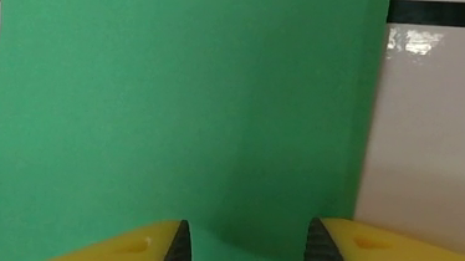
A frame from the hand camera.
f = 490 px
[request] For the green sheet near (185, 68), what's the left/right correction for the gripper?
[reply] That's 0.013 m left.
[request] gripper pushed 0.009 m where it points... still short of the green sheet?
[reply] yes
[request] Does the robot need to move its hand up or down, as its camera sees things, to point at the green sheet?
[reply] Up, as the camera sees it.
